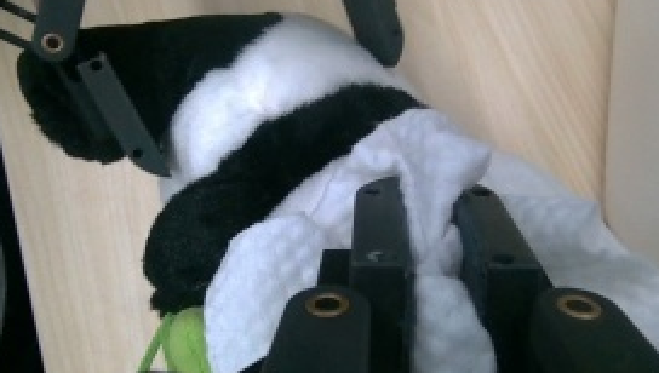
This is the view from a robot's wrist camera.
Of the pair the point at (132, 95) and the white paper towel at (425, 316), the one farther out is the point at (132, 95).
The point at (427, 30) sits 0.314 m from the camera.
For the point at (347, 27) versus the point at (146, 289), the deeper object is the point at (347, 27).
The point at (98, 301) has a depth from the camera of 0.275 m.
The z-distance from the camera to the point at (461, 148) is 0.114 m.
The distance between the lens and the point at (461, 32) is 0.312 m.
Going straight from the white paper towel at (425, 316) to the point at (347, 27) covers 0.263 m.
